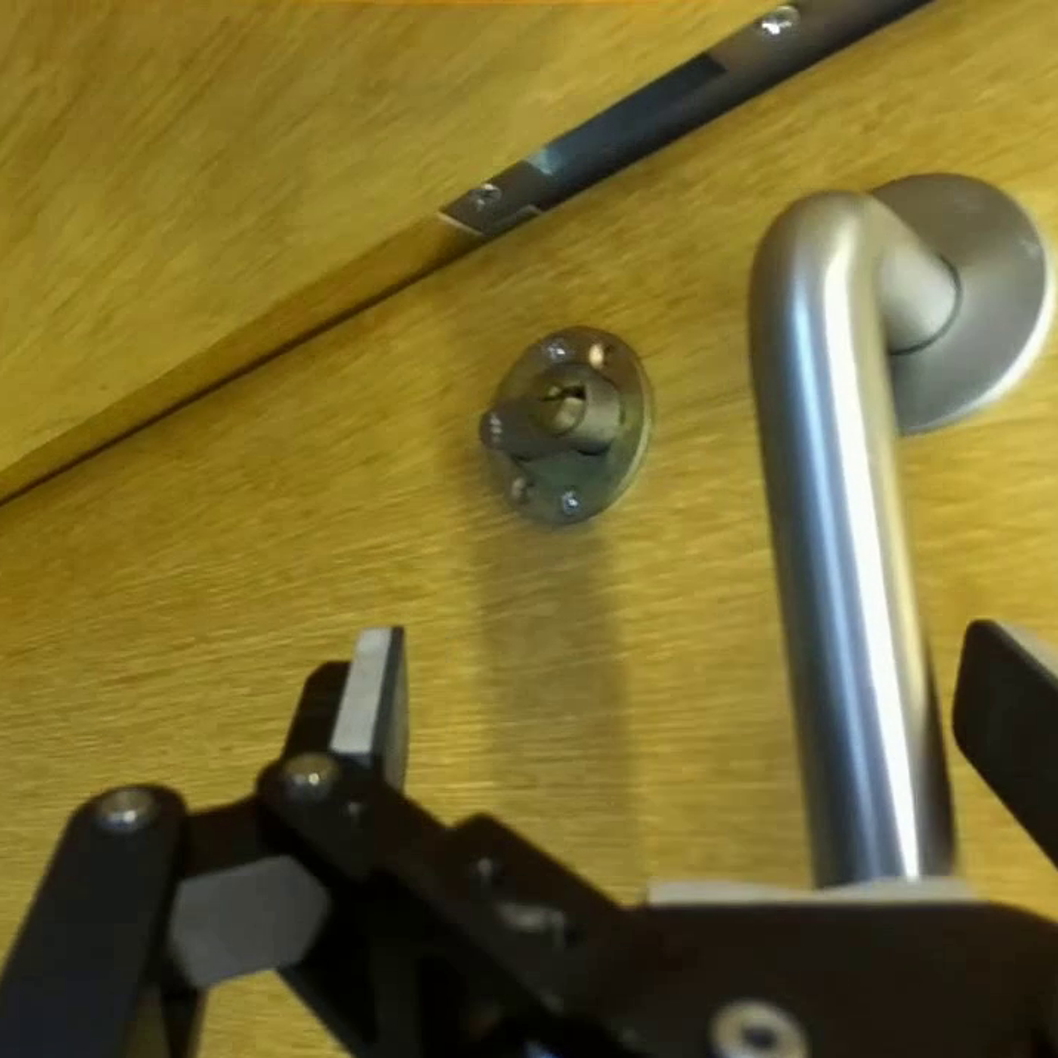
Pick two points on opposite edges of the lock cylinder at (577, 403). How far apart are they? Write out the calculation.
Real span ≈ 4.6 cm
Edges: (525, 514), (610, 334)
Apparent span = √((610 − 525)² + (514 − 334)²) = 199 px
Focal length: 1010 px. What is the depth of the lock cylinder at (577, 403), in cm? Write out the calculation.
Depth = focal length × real span ÷ apparent span = 1010 × 4.6 ÷ 199 = 23.3 cm
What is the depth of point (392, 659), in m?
0.145
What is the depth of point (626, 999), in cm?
7.5
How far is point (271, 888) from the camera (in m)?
0.106
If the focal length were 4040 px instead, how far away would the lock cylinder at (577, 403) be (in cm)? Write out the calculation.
Depth = focal length × real span ÷ apparent span = 4040 × 4.6 ÷ 199 = 93.4 cm
